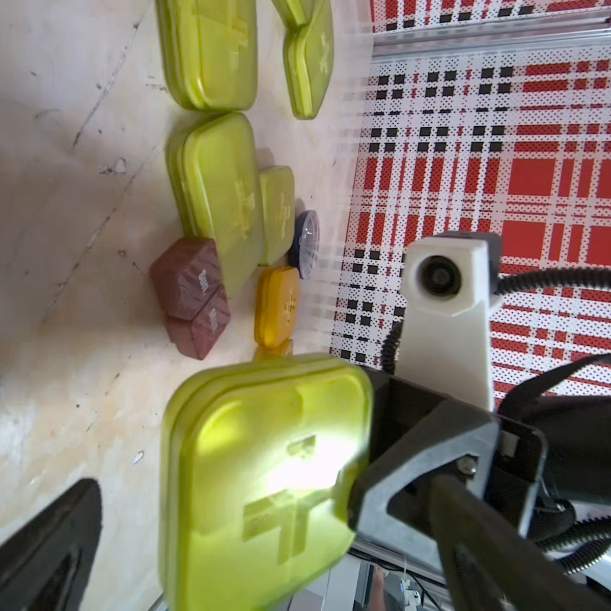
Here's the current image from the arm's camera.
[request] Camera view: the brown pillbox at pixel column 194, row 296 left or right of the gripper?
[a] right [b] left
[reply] b
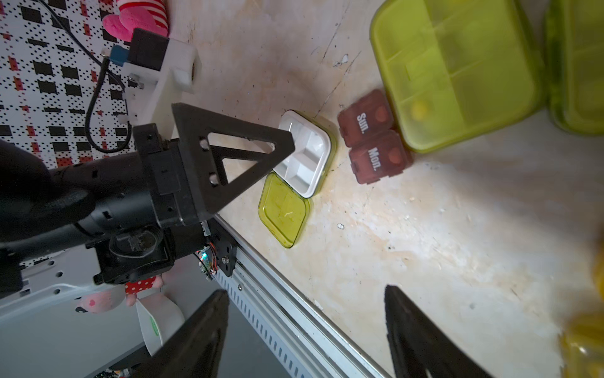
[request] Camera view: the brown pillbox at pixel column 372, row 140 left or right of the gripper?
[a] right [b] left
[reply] a
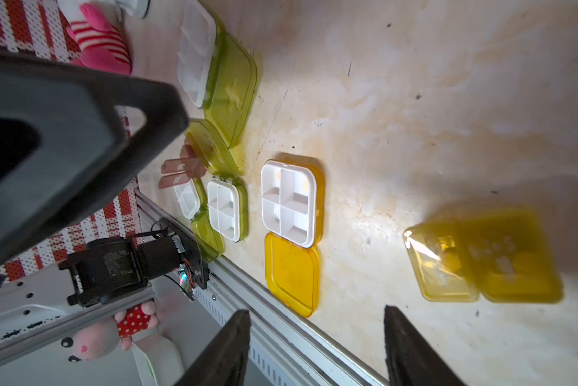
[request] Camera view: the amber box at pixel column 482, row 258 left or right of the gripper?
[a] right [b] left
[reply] a
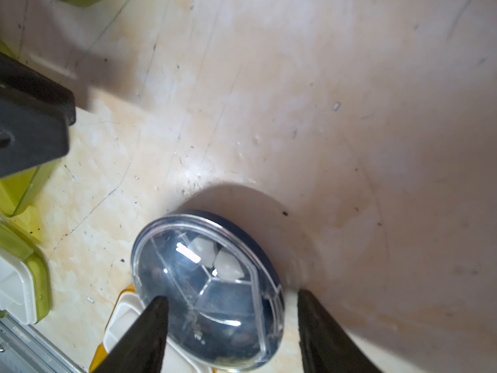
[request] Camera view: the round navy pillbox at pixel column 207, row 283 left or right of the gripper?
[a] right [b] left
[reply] b
